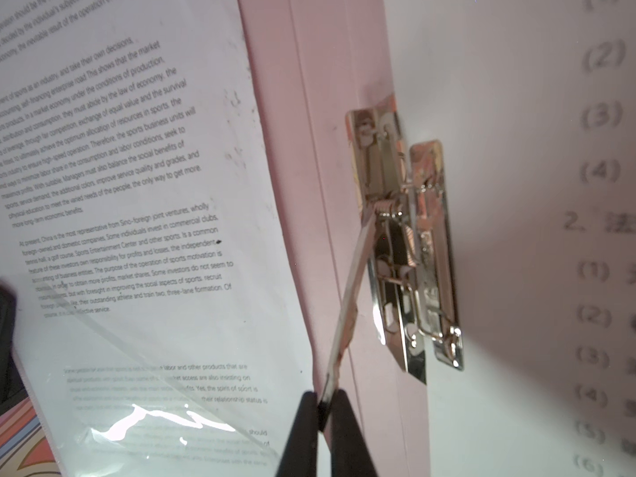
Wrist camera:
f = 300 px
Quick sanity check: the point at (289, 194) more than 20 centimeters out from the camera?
no

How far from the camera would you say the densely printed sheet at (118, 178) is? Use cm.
15.5 centimeters

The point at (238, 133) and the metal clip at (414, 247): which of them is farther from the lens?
the point at (238, 133)

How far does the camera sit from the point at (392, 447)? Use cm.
14.7 centimeters

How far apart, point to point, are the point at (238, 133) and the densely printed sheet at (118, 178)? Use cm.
7.3 centimeters

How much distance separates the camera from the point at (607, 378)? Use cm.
7.0 centimeters

